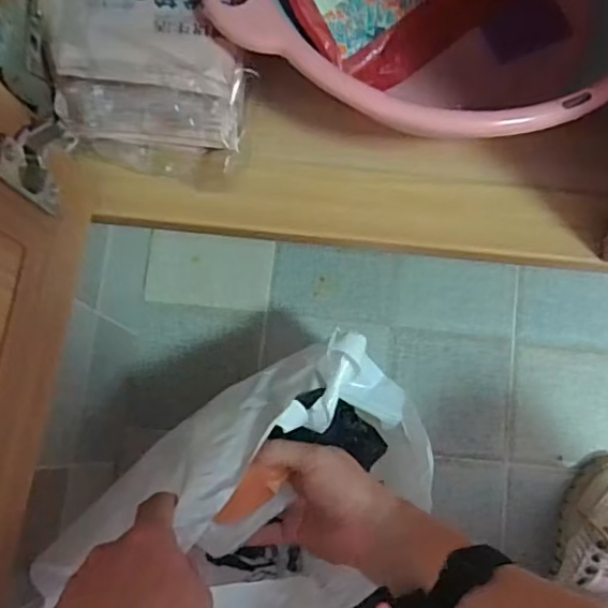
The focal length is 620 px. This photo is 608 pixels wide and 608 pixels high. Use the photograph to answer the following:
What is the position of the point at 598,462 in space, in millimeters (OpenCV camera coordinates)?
(345, 187, 681)

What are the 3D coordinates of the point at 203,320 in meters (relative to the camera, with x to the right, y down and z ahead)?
(-0.113, 0.024, 0.749)

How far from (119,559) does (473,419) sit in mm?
500

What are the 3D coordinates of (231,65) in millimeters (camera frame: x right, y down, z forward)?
(-40, -137, 385)

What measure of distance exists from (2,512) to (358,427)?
1.177ft

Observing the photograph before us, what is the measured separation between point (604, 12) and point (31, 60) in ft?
1.178

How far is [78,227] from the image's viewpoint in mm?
414

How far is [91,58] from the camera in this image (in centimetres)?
38.2

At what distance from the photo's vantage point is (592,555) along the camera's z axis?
596 millimetres

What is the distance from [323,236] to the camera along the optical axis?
44.5cm

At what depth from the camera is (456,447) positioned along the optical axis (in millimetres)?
712

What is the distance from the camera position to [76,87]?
0.402 metres

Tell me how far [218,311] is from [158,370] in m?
0.097

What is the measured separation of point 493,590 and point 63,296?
0.319 m

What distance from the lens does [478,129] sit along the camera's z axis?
1.181 ft

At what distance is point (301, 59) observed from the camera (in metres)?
0.357

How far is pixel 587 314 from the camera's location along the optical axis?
0.734m

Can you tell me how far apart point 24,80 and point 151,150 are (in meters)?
0.092
